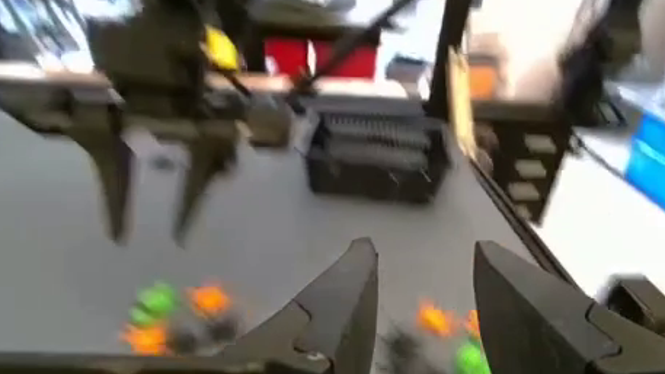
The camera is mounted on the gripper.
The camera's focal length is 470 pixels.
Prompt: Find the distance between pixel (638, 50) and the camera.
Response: About 66.0 centimeters.

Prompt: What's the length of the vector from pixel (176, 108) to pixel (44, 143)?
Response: Just about 29.6 centimeters.

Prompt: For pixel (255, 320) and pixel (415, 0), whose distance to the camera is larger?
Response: Pixel (415, 0) is farther.

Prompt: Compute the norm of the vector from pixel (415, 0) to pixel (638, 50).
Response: I'd say 35.4 centimeters.

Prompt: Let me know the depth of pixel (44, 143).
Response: Depth: 53.3 centimeters.

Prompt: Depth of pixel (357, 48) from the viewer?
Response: 62.3 centimeters.

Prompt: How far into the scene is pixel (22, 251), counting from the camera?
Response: I'd estimate 38.0 centimeters.

